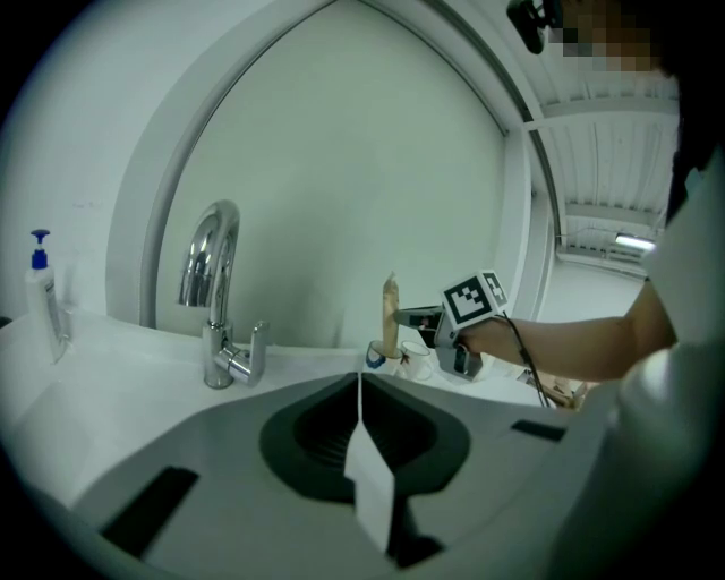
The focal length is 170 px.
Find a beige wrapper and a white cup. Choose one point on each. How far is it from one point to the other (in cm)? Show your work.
Beige wrapper: at (391, 300), depth ≈ 33.9 cm
White cup: at (378, 363), depth ≈ 33.2 cm
Difference across the image ≈ 13.0 cm
Depth difference = 33.9 - 33.2 = 0.7 cm
Distance = √(difference across the image² + depth difference²) = √(13.0² + 0.7²) = 13.0 cm
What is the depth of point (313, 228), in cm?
42.7
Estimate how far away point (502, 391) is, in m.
0.81
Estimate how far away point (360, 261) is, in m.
0.52
